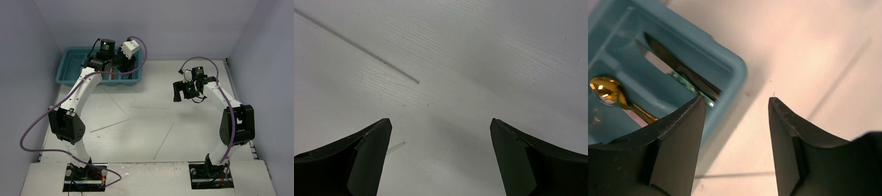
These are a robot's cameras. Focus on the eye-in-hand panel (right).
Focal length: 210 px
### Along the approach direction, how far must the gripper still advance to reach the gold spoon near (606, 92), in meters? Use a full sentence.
Counting only the direction the gripper points, the gold spoon near (606, 92) is ahead of the jaw tips by 0.153 meters.

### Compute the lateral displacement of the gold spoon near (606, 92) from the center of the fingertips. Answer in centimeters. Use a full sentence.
The lateral shift required before the jaws line up with the gold spoon near (606, 92) is 26.2 centimeters to the left.

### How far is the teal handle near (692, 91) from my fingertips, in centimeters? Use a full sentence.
Measured at the fingertips, my distance to the teal handle near (692, 91) is 27.2 centimeters.

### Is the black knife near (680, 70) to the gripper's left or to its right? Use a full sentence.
Compared with the jaws, the black knife near (680, 70) is off to the left.

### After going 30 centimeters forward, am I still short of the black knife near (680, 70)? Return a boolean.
False

